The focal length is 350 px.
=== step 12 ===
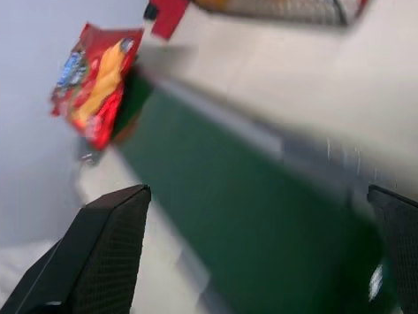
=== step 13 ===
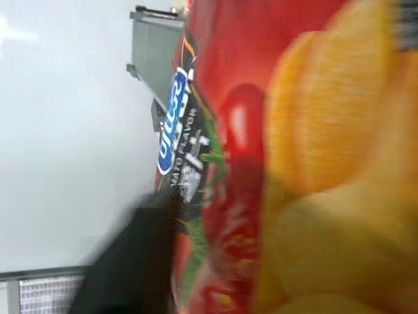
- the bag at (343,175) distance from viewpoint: 68 millimetres.
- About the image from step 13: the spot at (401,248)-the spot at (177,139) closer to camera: The spot at (401,248).
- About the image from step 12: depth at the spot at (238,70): 373 millimetres.
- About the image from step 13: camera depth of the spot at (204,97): 116 millimetres.
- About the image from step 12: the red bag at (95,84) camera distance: 482 millimetres.
